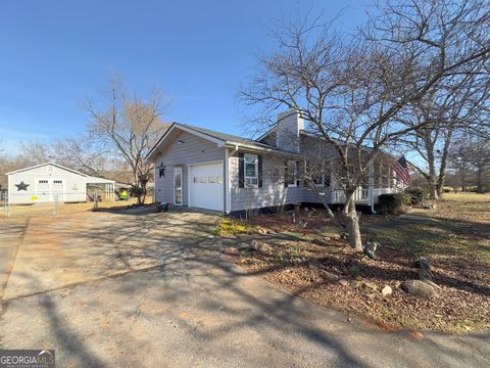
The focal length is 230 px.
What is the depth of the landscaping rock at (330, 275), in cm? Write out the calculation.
Edges: (319, 271), (339, 279)
Real span ≈ 37.2 cm
Apparent span = √((339 - 319)² + (279 - 271)²) = 22 px
Distance = focal length × real span / apparent span = 230 × 37.2 / 22 = 388.9 cm
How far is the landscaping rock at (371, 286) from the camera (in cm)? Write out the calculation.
Edges: (361, 284), (378, 288)
Real span ≈ 26.3 cm
Apparent span = √((378 - 361)² + (288 - 284)²) = 17 px
Distance = focal length × real span / apparent span = 230 × 26.3 / 17 = 355.8 cm
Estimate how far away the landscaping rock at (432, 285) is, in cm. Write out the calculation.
Edges: (425, 280), (441, 289)
Real span ≈ 28.9 cm
Apparent span = √((441 - 425)² + (289 - 280)²) = 18 px
Distance = focal length × real span / apparent span = 230 × 28.9 / 18 = 369.3 cm
